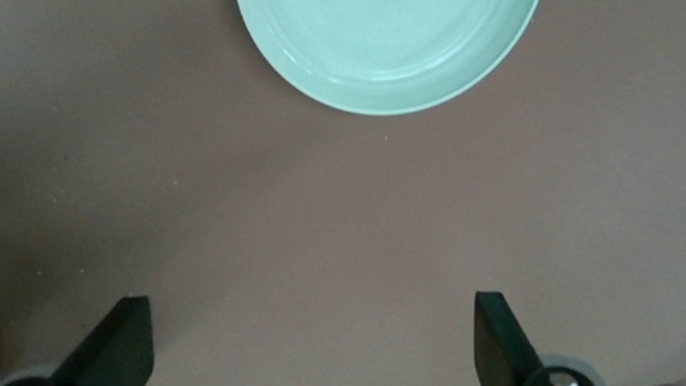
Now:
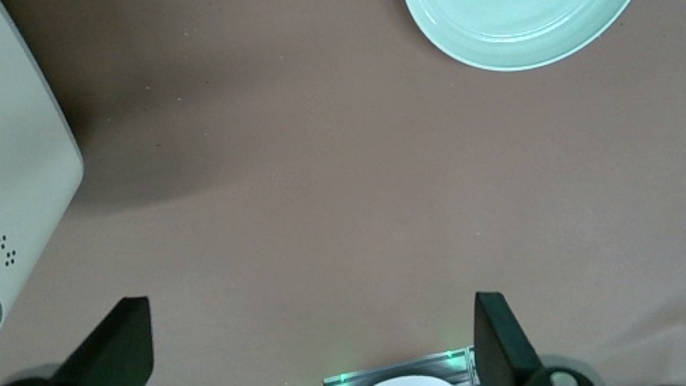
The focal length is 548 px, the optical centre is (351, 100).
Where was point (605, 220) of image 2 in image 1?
[627, 209]
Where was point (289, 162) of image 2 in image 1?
[241, 287]
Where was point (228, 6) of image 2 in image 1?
[87, 152]
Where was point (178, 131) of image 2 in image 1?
[98, 304]
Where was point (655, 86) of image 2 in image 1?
[622, 48]
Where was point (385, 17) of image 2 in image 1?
[274, 95]
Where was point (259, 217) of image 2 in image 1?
[236, 355]
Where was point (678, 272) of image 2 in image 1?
out of view
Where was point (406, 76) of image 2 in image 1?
[329, 148]
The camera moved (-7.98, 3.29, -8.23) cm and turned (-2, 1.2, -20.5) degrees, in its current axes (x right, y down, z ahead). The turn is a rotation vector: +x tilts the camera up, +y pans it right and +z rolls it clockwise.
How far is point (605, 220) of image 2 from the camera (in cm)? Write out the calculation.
In image 1: (627, 209)
Lens distortion: small
Corrected for the turn = (627, 209) rotated by (2, -1.2, 20.5) degrees = (560, 275)
Disparity in y = 275 - 220 = 55 px
Pixels from centre = 275 - 100 = 175 px
Depth = (focal length * move down - pixels from centre * move ahead) / disparity = (548 * 3.29 - 175 * (-8.23)) / 55 = (1802.92 - (-1440.25)) / 55 = 3243.17 / 55 = 59.0 cm
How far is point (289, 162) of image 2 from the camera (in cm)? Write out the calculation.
In image 1: (241, 287)
Lens distortion: small
Corrected for the turn = (241, 287) rotated by (2, -1.2, 20.5) degrees = (175, 215)
Disparity in x = 175 - 289 = -114 px
Pixels from centre = 175 - 351 = -176 px
Depth = (focal length * move right - pixels from centre * move ahead) / disparity = (548 * (-7.98) - (-176) * (-8.23)) / (-114) = (-4373.04 - 1448.48) / (-114) = -5821.52 / (-114) = 51.1 cm
